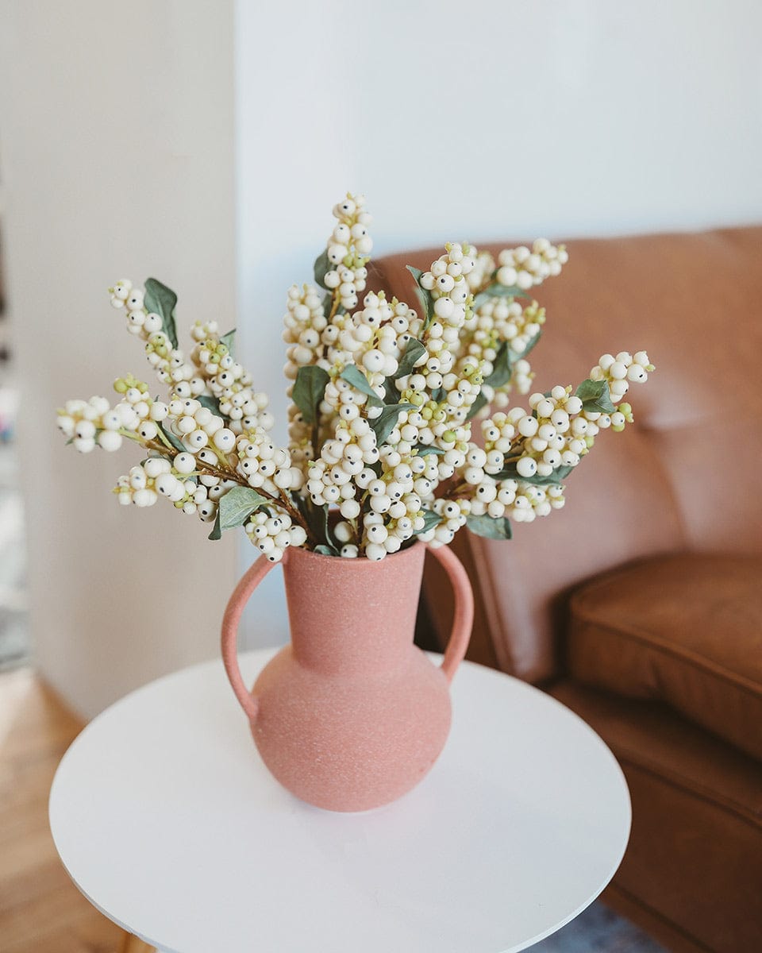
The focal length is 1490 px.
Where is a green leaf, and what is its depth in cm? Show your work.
Position in the image: (162, 306)
Opposite edges: (152, 278), (176, 346)
Apparent size = √((176 − 152)² + (346 − 278)²) = 72 px
Actual size ≈ 5.6 cm
Depth = focal length × actual size ÷ apparent size = 1490 × 5.6 ÷ 72 = 115.9 cm
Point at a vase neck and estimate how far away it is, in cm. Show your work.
Position in the image: (352, 608)
Opposite edges: (290, 620), (418, 595)
Apparent size = √((418 − 290)² + (620 − 595)²) = 130 px
Actual size ≈ 10.3 cm
Depth = focal length × actual size ÷ apparent size = 1490 × 10.3 ÷ 130 = 118.1 cm
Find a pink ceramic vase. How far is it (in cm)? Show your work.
Position in the image: (349, 677)
Opposite edges: (334, 810), (363, 558)
Apparent size = √((363 − 334)² + (810 − 558)²) = 254 px
Actual size ≈ 20.0 cm
Depth = focal length × actual size ÷ apparent size = 1490 × 20.0 ÷ 254 = 117.3 cm
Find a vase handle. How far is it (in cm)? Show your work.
Position in the image: (232, 632)
Opposite edges: (248, 719), (260, 556)
Apparent size = √((260 − 248)² + (719 − 556)²) = 163 px
Actual size ≈ 13.1 cm
Depth = focal length × actual size ÷ apparent size = 1490 × 13.1 ÷ 163 = 119.7 cm
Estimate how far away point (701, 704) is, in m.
1.39
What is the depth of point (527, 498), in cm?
115.1
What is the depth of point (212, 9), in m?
1.42
